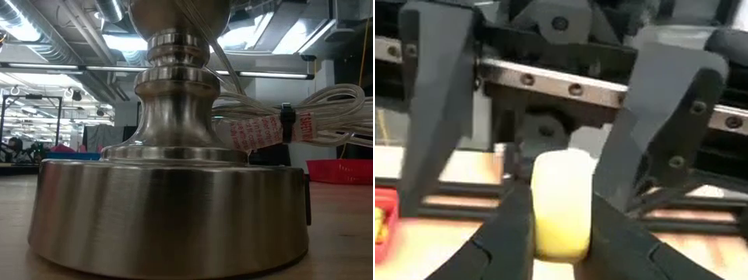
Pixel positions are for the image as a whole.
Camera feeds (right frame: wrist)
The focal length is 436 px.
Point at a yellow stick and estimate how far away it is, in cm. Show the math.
Location: (563, 206)
Edge pixels: (557, 262), (565, 151)
Size in the image = √((565 − 557)² + (262 − 151)²) = 111 px
True size ≈ 2.3 cm
Depth = focal length × true size / size in the image = 436 × 2.3 / 111 = 9.0 cm
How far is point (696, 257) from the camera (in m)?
0.691
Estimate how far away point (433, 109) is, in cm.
14.1
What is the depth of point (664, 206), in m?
0.757
